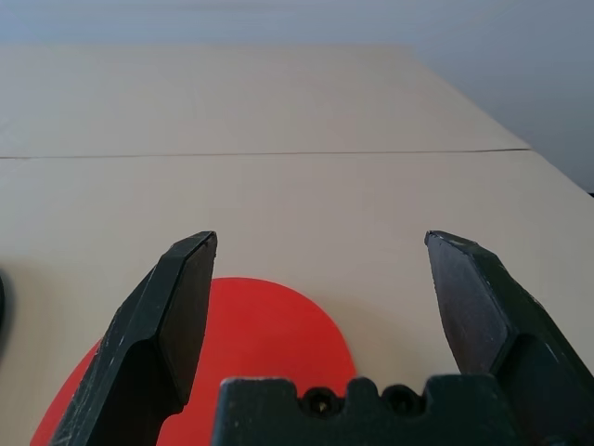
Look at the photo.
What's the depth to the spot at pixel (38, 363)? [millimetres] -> 201 mm.
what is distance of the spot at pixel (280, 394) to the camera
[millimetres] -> 61 mm.
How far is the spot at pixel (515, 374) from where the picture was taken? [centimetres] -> 8.0 cm.
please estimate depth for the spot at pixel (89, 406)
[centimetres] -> 6.1 cm.
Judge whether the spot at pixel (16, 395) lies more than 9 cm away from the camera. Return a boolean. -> True
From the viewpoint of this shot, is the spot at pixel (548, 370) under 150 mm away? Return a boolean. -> True
